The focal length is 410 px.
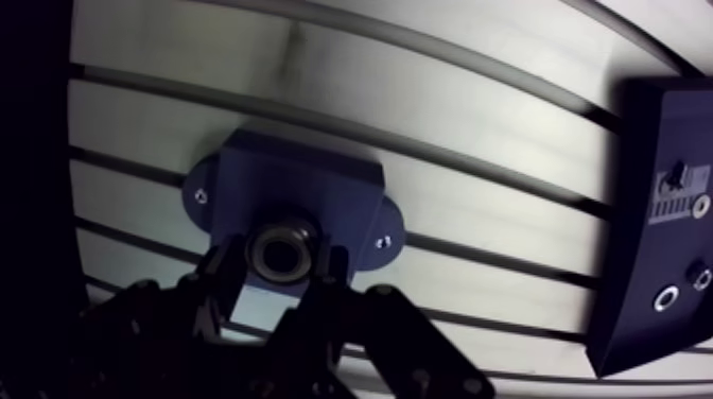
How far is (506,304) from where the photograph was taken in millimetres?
243

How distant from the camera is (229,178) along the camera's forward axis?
0.582 feet

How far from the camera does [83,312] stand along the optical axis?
25.1cm

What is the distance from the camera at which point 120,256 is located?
9.18 inches

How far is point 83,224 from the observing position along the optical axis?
227 millimetres

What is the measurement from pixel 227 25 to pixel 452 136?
4.67 inches

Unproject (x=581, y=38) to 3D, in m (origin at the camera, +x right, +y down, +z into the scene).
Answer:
(0.112, -0.084, 0.163)

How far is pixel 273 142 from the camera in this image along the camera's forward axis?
0.616 ft

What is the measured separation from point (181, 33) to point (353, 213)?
119 millimetres

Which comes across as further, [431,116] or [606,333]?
[606,333]

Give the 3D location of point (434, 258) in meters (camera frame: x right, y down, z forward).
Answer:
(0.046, 0.027, 0.226)

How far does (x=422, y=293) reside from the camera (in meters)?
0.238

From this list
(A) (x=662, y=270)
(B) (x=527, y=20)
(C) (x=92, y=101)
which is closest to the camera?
(B) (x=527, y=20)

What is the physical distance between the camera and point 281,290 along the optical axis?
203 mm

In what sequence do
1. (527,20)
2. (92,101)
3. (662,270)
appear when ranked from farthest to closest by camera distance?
(662,270) → (92,101) → (527,20)

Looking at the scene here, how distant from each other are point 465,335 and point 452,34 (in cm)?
18.9

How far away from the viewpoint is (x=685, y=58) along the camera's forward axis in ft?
0.523

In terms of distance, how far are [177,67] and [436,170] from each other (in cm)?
13.8

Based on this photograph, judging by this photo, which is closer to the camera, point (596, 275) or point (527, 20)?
point (527, 20)

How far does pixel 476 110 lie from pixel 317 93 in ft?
0.248

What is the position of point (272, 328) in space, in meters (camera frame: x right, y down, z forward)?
(-0.053, 0.077, 0.256)

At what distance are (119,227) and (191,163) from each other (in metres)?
0.073
